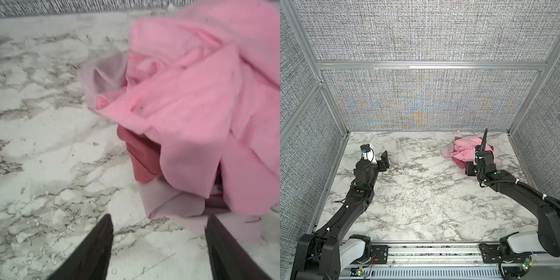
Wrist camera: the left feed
the bright pink cloth at (222, 109) horizontal offset from tool tip: Right 2.0 in.
remaining fingertip advance to the bright pink cloth at (222, 109): 2.3 in.
Vertical direction from the tool axis to the bright pink cloth at (222, 109) in wrist view: Up.
